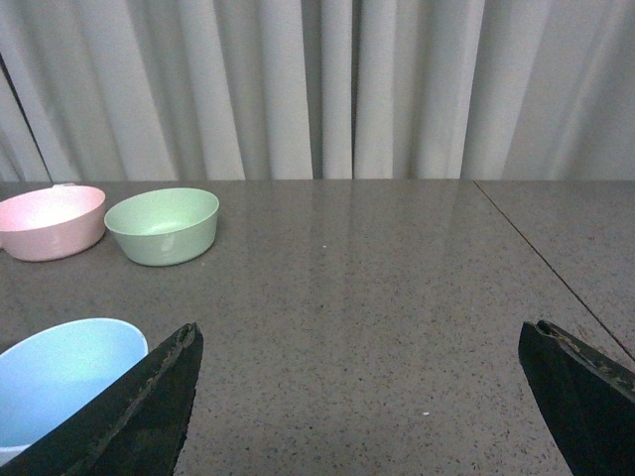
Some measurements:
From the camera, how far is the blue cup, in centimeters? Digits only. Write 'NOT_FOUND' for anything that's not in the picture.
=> 21.3
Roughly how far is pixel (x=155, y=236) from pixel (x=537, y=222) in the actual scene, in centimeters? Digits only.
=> 45.3
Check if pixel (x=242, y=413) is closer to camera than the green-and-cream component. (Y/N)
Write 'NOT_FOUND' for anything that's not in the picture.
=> NOT_FOUND
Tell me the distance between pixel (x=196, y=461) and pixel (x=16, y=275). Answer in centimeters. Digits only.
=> 30.5
